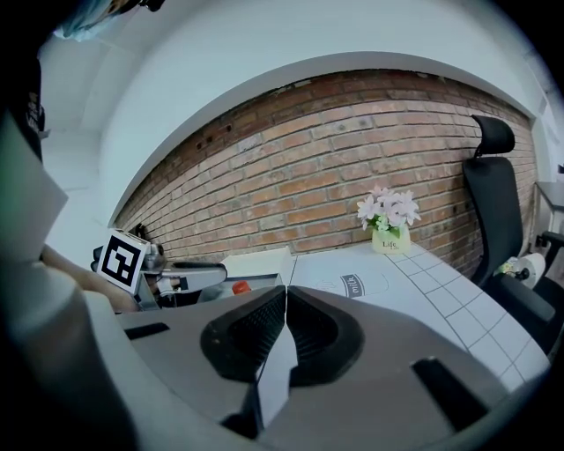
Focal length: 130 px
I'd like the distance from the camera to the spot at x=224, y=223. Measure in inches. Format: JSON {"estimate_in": 24.2}
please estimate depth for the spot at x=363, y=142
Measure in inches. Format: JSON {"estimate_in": 15.9}
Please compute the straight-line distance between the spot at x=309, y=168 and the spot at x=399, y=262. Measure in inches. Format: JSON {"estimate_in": 16.6}
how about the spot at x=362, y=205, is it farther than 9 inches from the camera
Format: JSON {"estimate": true}
